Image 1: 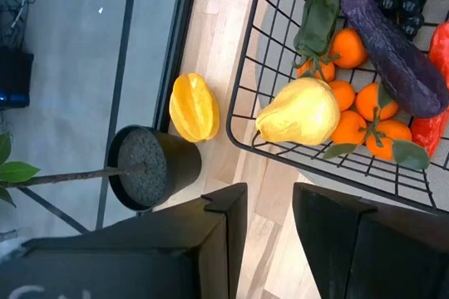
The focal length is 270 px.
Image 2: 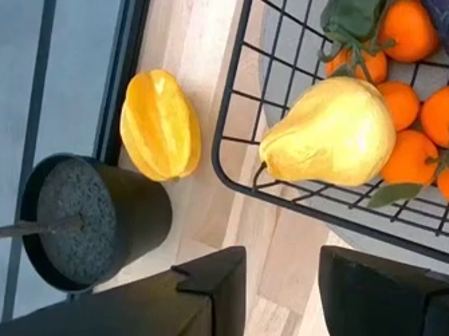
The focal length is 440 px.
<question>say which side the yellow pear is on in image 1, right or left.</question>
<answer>right</answer>
